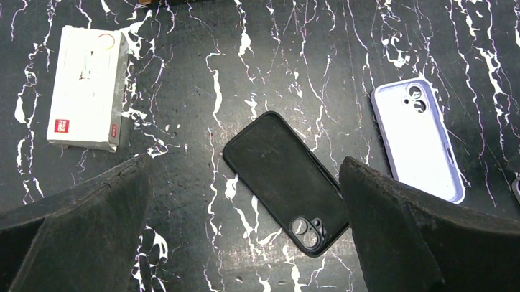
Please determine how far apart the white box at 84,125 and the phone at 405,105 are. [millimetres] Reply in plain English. In the real scene, the white box at 84,125 and the phone at 405,105 are separated by 346 millimetres, point to point.
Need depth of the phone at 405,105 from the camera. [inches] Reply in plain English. From the viewpoint of this photo, the phone at 405,105 is 14.4 inches away.
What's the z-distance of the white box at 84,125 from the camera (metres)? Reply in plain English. Looking through the camera, the white box at 84,125 is about 0.282 metres away.
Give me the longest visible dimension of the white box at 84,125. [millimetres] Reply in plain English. From one end to the other, the white box at 84,125 is roughly 113 millimetres.
